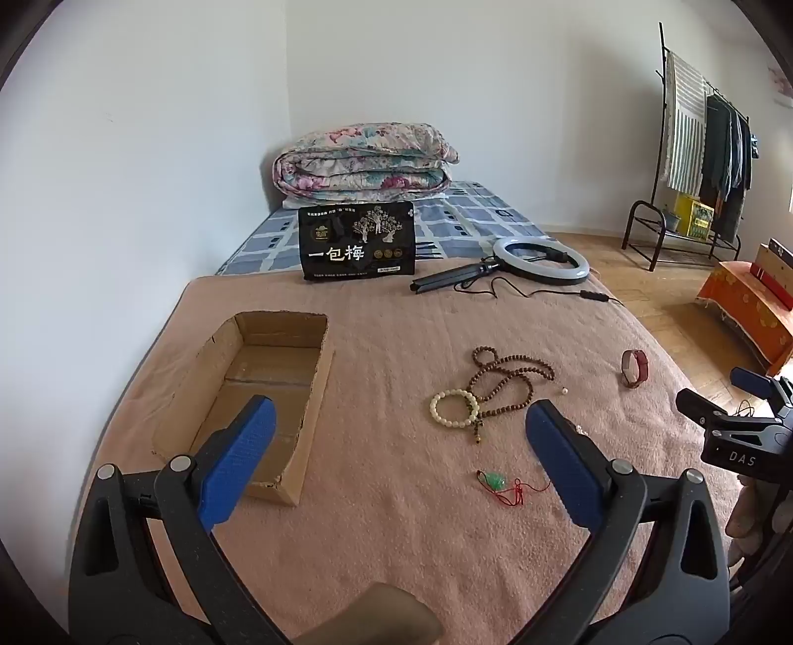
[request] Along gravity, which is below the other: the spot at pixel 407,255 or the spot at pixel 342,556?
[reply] The spot at pixel 342,556
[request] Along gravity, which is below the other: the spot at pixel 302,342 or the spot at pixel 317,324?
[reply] The spot at pixel 302,342
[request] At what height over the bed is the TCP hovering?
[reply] 201 mm
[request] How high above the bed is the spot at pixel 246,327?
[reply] 42 mm
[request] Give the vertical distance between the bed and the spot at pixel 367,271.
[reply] 25 mm
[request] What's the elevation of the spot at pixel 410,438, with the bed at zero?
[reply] 0 mm
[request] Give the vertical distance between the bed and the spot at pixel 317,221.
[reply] 130 mm
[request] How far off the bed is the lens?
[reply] 303 mm
